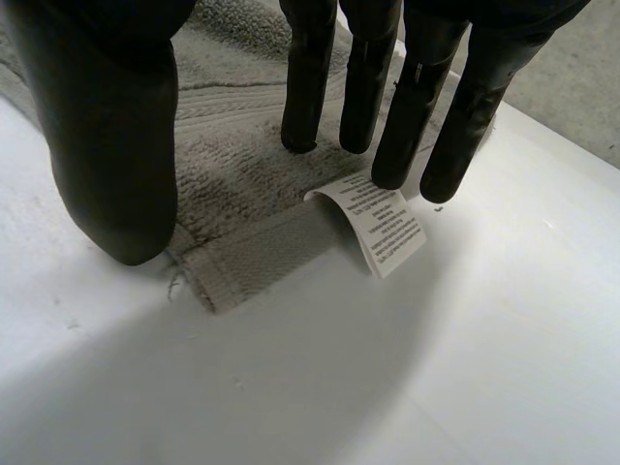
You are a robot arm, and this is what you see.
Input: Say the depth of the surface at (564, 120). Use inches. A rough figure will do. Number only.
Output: 20
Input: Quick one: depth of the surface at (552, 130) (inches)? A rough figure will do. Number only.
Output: 20
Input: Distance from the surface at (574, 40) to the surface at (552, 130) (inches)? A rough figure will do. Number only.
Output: 4
